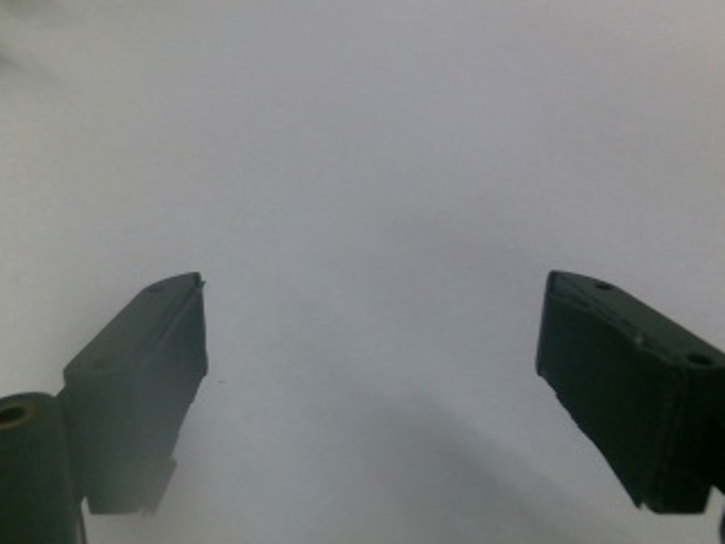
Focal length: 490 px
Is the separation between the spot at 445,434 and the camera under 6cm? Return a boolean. False
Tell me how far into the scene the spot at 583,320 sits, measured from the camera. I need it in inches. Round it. 3in from the camera.
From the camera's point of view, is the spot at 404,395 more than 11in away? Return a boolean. False
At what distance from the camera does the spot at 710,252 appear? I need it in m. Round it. Roughly 0.17m from the viewpoint.
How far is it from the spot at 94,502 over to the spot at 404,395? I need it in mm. The distance is about 88mm.
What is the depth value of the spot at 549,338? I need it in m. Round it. About 0.10m.
